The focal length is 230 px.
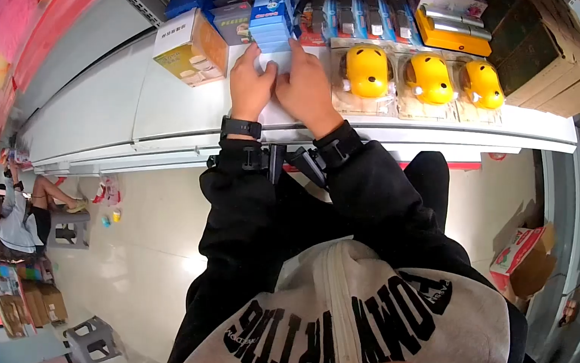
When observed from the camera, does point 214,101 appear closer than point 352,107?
No

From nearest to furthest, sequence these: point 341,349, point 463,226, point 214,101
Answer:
point 341,349 → point 214,101 → point 463,226

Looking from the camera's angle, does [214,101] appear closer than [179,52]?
No

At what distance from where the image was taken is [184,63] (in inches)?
13.14

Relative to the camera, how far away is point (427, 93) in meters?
0.291

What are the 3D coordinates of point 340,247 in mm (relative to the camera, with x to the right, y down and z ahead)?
(66, 87, 291)

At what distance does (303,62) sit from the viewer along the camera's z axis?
31.8 cm

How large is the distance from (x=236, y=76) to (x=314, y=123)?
152 millimetres

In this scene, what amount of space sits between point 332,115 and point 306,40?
18.0 centimetres

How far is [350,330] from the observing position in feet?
0.575

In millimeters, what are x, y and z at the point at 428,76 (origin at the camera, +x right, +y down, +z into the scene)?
(212, -160, 284)

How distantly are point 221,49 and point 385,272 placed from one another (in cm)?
46.0

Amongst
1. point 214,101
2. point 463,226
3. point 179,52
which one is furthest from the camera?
point 463,226

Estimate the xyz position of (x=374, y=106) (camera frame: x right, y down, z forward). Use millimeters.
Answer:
(139, -122, 351)

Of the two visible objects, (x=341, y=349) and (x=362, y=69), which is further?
(x=362, y=69)

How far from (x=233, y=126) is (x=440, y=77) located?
335 mm

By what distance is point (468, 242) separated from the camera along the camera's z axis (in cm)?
88.0

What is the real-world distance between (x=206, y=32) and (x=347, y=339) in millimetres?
464

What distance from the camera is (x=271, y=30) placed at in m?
0.313

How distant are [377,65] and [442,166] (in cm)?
48.1

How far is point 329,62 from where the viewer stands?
1.224 feet

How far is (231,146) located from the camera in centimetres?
34.7

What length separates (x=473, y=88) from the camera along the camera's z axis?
0.925 ft
